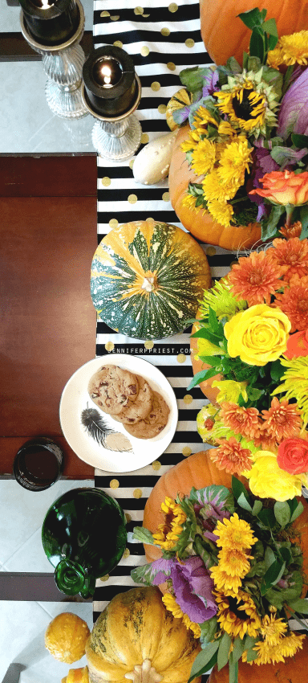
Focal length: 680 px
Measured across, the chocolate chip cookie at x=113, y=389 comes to 69 millimetres.
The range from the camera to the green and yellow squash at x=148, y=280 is 915 millimetres.
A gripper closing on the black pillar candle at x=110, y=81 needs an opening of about 87 millimetres.
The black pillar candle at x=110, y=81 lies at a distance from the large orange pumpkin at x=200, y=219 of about 214 millimetres.
